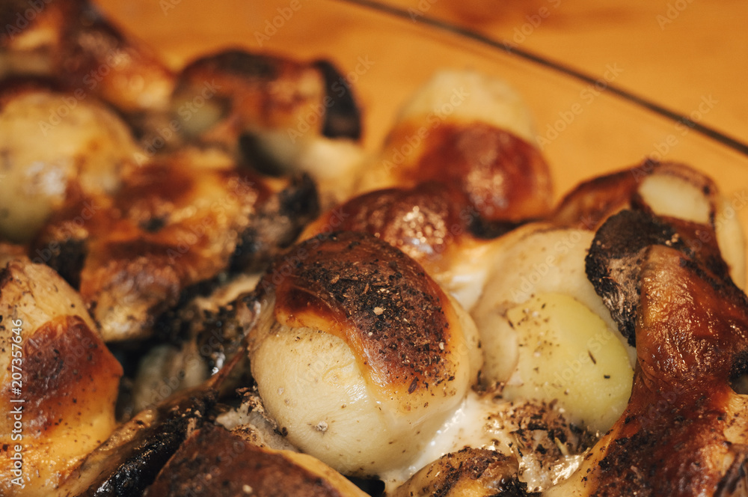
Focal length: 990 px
Query: What is the range offset of the surface at [136, 264] behind the pale yellow potato at [351, 401] (millimetres)?
Result: 48 millimeters.
Query: The surface at [24, 158] is how far from the camera (millimetres)?
Result: 257 millimeters.
Query: How far off is the surface at [588, 402] from whoever took this picture (millimetres)?
Result: 202 millimeters.
Query: distance from camera to the surface at [27, 182] (millimetres)?
Result: 257 millimeters.
Query: I'm wondering how far the pale yellow potato at [351, 401] is from the surface at [27, 182]. Measure in millimetres.
Result: 120 millimeters.
